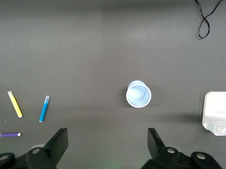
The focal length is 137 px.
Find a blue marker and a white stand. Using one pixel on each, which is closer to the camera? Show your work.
Blue marker: at (43, 108), depth ~ 62.5 cm
White stand: at (215, 112), depth ~ 55.8 cm
Depths: 55.8 < 62.5
Closer to the camera: white stand
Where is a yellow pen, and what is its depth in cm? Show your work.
Position in the image: (14, 104)
Opposite edges: (9, 91), (20, 116)
Apparent size = sqrt((20 - 9)**2 + (116 - 91)**2) = 27 px
Physical size ~ 13.2 cm
Distance = focal length * physical size / apparent size = 137 * 13.2 / 27 = 67.0 cm
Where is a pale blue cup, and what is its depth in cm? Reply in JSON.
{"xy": [138, 94], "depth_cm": 55.7}
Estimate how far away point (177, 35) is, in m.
0.54
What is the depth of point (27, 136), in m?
0.67
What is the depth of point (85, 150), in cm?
65.2
